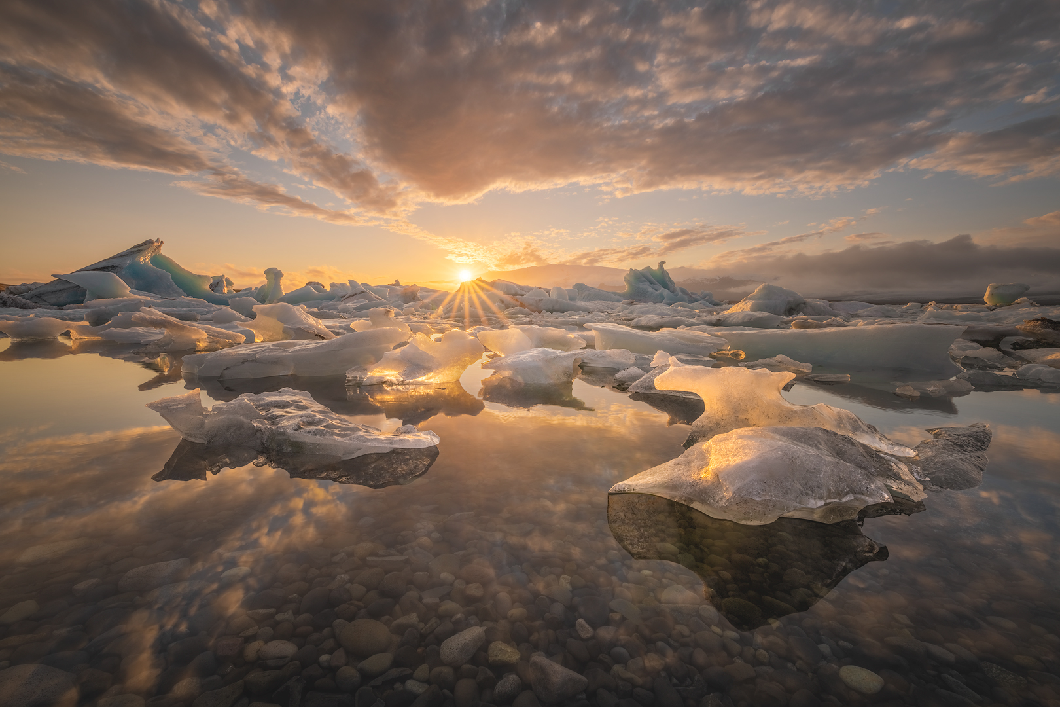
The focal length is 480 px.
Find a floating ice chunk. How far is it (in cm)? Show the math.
Location: (778, 477)
Opposite edges: (617, 484), (920, 486)
Apparent size = √((920 − 617)² + (486 − 484)²) = 303 px
Actual size ≈ 90.0 cm
Distance from the camera = focal length × actual size ÷ apparent size = 480 × 90.0 ÷ 303 = 142.6 cm
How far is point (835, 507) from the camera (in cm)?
138.8
